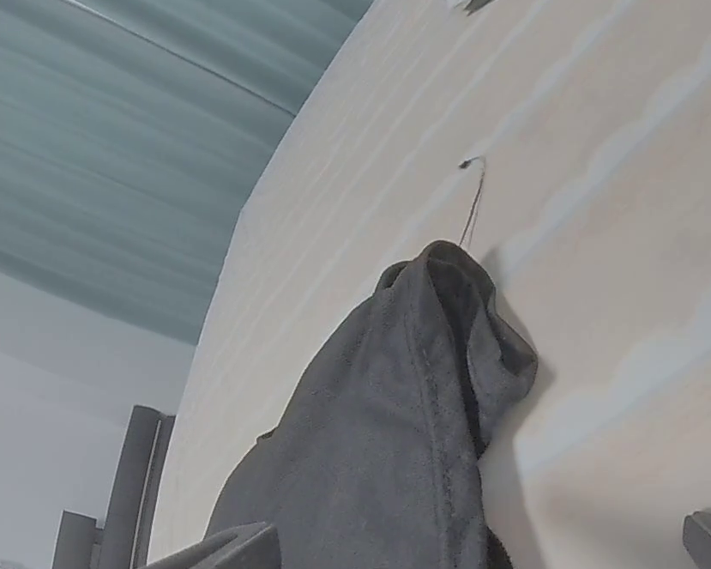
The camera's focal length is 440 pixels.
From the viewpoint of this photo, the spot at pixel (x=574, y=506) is 9.9 centimetres away.
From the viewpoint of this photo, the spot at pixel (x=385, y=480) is 17.5 centimetres away.
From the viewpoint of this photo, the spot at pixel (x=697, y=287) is 9.1 centimetres away.
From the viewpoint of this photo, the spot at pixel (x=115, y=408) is 242.4 centimetres away.
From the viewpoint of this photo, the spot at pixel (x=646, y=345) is 9.9 centimetres away.
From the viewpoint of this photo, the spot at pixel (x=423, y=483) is 15.3 centimetres away.
